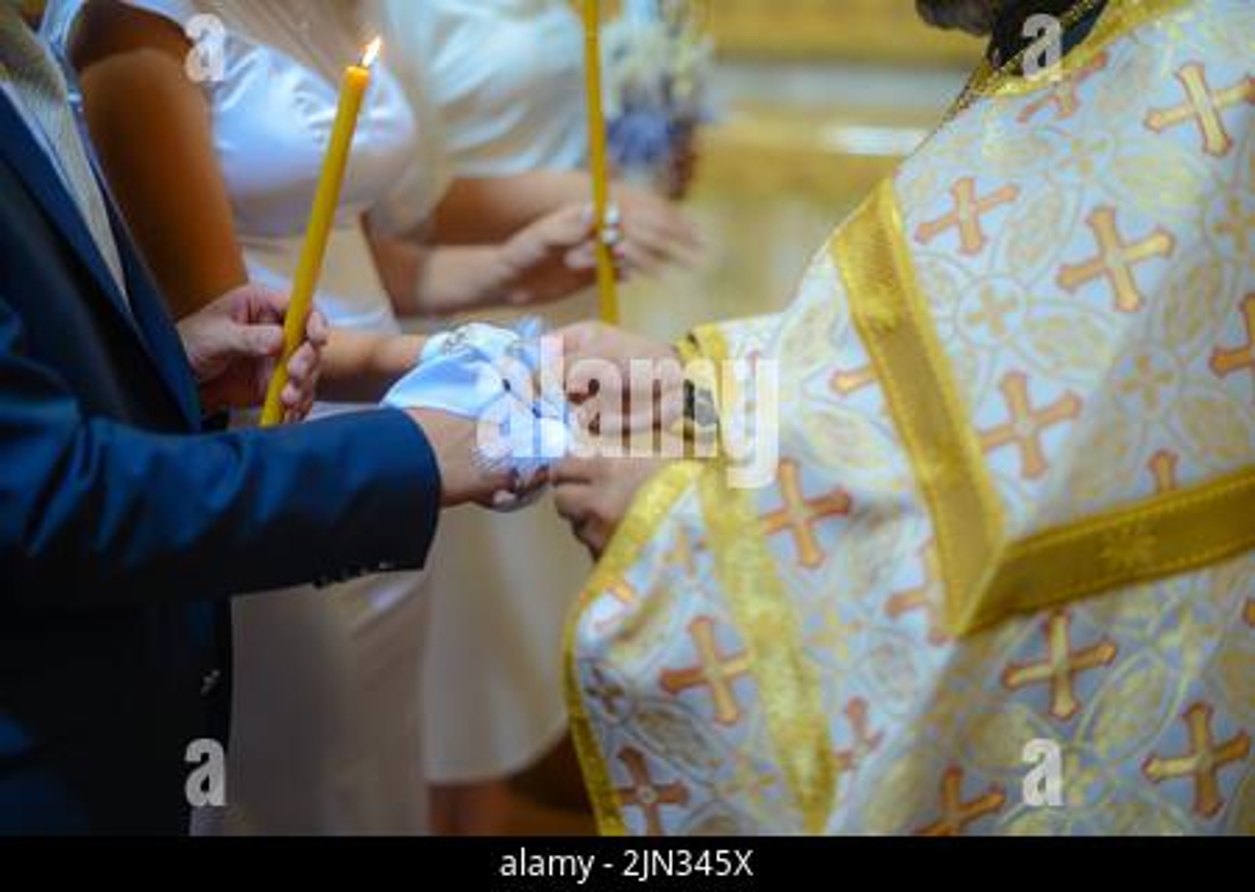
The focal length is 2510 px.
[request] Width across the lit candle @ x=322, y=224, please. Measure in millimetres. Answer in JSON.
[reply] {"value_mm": 15}
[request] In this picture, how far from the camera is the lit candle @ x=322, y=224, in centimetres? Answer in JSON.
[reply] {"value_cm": 163.8}
